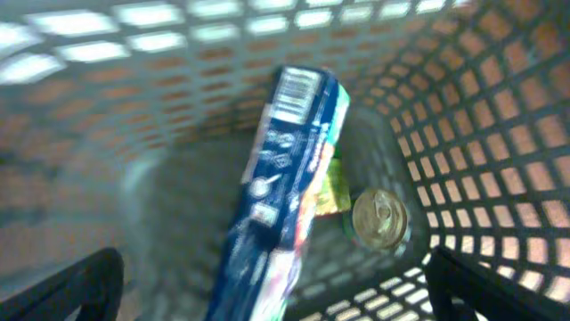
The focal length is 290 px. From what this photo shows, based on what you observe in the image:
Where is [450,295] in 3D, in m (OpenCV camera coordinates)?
(0.044, 0.036, 0.076)

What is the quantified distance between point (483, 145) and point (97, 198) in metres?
0.387

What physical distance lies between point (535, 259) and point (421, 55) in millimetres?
226

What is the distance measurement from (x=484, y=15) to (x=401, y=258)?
28.9 cm

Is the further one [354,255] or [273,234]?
[354,255]

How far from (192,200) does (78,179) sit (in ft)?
0.399

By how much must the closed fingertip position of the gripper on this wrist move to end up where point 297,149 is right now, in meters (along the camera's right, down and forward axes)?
(0.010, -0.044, 0.149)

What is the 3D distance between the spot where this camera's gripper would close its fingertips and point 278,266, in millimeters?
153

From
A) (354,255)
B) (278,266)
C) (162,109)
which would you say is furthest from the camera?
(354,255)

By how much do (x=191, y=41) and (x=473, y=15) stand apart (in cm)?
24.4

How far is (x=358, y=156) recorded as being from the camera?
16.00 inches

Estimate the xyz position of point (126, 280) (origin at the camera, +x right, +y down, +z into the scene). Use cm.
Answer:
(-4.8, 3.6, 8.7)

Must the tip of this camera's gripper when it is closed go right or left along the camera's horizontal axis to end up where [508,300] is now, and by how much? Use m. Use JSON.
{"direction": "right", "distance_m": 0.047}

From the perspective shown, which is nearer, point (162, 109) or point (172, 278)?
point (162, 109)

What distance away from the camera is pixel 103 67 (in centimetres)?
18.6

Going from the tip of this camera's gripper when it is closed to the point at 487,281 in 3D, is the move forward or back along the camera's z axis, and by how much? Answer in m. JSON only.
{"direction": "back", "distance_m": 0.030}

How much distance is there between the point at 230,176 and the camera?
1.172 ft

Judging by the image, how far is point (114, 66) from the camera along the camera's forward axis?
18.9 centimetres

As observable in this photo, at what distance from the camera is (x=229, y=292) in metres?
0.246

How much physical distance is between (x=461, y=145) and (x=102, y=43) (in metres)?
0.343

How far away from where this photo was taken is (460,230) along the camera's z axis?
1.134 feet

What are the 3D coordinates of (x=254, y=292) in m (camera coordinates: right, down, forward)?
(-0.026, 0.107, 0.237)

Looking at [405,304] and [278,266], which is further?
[405,304]

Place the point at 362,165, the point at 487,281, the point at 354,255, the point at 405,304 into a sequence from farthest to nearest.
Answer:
the point at 362,165, the point at 354,255, the point at 405,304, the point at 487,281

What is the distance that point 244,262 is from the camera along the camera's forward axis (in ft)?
0.804

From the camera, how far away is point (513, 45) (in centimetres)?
24.9

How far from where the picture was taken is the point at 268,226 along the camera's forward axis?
24.1 centimetres
